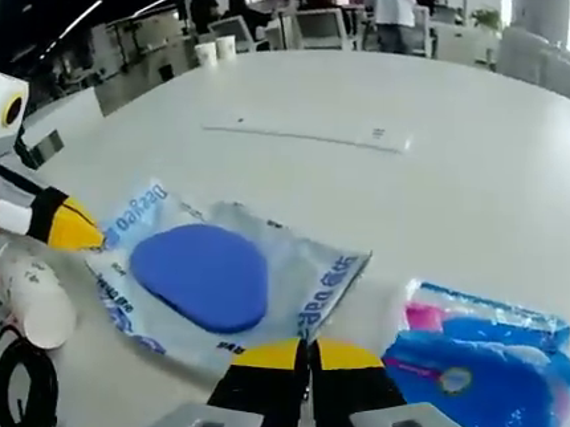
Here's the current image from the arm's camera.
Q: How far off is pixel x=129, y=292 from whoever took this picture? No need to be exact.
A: Around 181 mm.
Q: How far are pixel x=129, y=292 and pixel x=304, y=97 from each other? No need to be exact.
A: Just about 393 mm.
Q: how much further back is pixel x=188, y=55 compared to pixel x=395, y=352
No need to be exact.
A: Pixel x=188, y=55 sits 3596 mm further back.
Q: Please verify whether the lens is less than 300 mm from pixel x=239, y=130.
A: no
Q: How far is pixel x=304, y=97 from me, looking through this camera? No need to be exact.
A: Depth: 443 mm.
